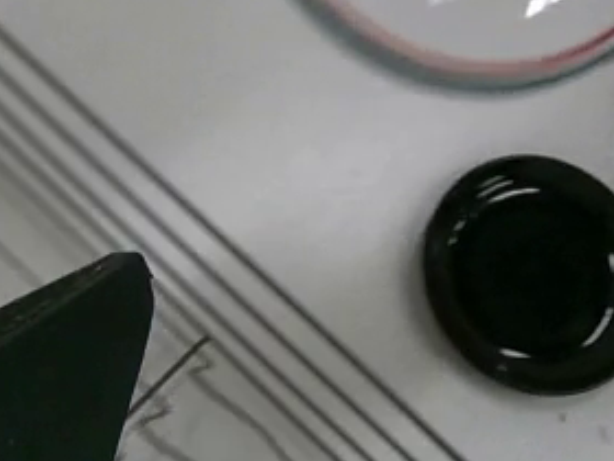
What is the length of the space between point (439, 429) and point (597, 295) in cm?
12.7

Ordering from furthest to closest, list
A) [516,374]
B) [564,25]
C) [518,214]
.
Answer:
1. [518,214]
2. [516,374]
3. [564,25]

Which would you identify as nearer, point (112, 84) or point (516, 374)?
point (516, 374)

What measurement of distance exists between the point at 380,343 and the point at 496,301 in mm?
73

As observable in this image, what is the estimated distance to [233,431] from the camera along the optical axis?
1.544 ft

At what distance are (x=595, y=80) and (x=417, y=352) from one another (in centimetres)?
23.5

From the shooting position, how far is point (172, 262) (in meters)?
0.497

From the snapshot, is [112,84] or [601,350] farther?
[112,84]

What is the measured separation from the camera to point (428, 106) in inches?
21.65

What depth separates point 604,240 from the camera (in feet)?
1.703

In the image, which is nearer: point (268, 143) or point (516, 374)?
point (516, 374)

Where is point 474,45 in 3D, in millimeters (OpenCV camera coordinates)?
(50, -55, 250)

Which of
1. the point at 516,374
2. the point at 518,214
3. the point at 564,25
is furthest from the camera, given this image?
the point at 518,214

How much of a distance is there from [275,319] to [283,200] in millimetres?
71

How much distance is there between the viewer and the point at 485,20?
25.1 centimetres

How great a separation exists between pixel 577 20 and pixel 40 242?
332mm

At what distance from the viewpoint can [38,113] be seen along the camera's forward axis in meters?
0.507

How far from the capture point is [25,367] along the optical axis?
11.4 cm

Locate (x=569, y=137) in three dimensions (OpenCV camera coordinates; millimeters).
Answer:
(176, -62, 556)

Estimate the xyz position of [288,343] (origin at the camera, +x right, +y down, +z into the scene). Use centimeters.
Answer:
(-0.9, 6.2, 48.6)

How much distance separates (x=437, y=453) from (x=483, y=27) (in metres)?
0.295

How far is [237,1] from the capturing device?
55.7cm

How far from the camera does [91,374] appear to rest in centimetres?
13.4
